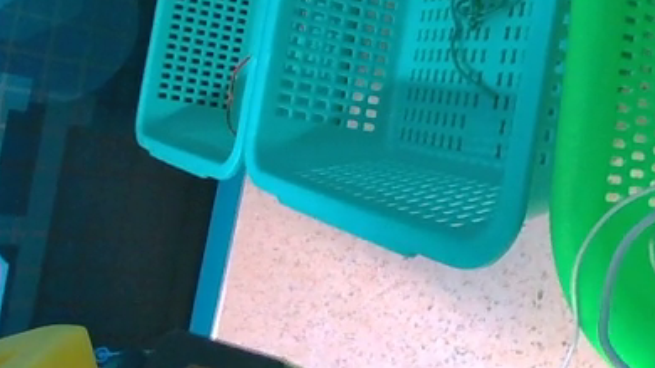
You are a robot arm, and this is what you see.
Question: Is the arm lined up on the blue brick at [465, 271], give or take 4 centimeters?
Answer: I can't tell, because I don't see any blue brick.

